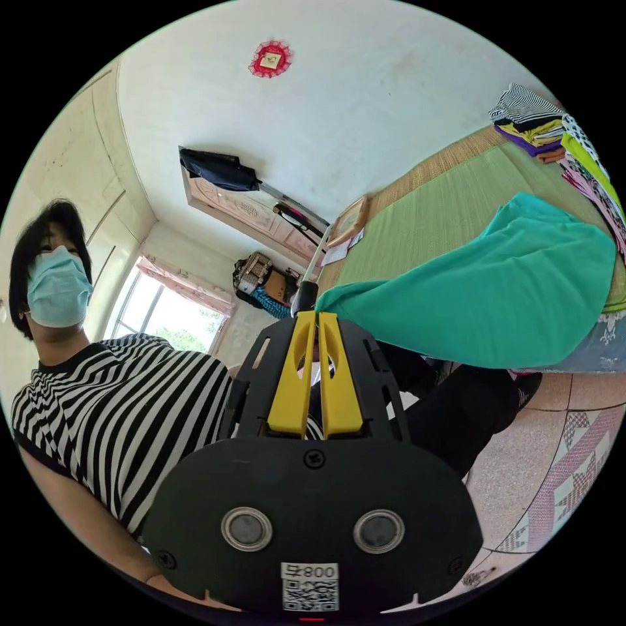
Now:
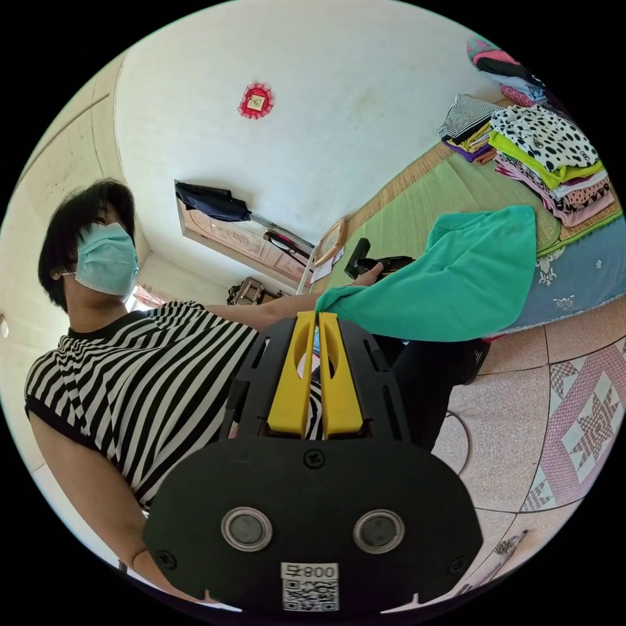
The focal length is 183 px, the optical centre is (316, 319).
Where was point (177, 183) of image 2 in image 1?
[182, 149]
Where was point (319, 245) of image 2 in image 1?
[335, 224]
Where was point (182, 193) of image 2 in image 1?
[187, 161]
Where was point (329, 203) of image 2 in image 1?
[351, 176]
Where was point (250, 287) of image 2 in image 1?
[257, 263]
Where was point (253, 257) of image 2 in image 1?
[262, 230]
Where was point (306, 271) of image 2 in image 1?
[317, 251]
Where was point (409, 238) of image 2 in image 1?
[451, 229]
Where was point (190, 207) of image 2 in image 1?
[195, 174]
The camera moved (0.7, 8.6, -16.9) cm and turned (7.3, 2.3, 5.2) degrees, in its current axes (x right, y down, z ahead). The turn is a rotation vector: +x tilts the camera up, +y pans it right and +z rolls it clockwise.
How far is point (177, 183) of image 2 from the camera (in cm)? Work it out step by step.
Same point in image 1: (182, 149)
Lens distortion: too large to triangulate
Estimated depth ≈ 138.8 cm
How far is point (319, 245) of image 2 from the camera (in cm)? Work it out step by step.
Same point in image 1: (335, 224)
Lens distortion: too large to triangulate
Estimated depth ≈ 179.8 cm
